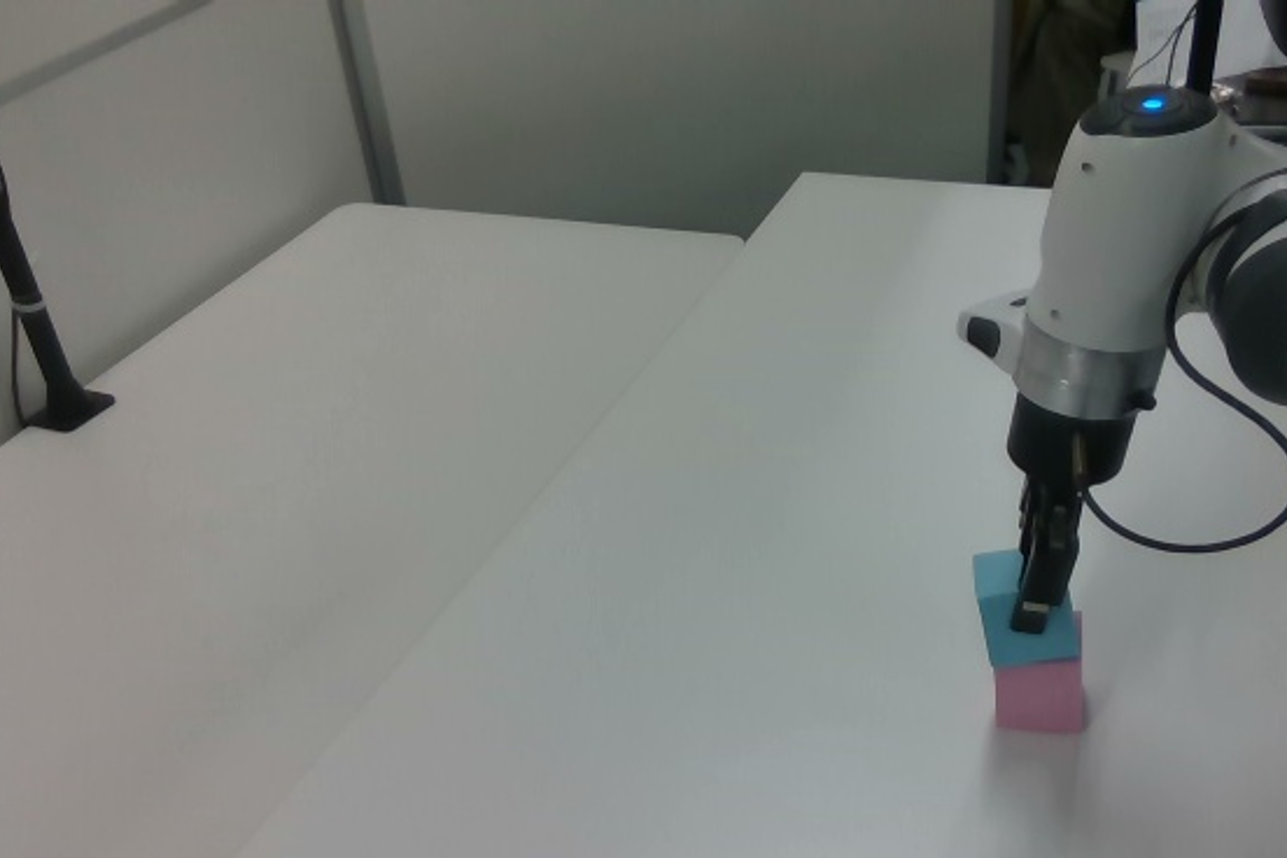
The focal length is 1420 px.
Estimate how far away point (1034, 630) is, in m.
0.96
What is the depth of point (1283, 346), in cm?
73.4
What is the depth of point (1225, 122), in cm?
77.4
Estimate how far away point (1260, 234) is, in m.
0.76
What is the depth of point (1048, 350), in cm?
84.1
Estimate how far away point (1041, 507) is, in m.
0.91
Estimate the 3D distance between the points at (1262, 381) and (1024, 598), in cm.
22.3
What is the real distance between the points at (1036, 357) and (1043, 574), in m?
0.14
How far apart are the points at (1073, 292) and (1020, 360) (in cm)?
6.7
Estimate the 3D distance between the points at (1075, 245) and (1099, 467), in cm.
15.1
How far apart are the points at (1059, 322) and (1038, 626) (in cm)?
22.5
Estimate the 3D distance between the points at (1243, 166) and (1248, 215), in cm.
3.1
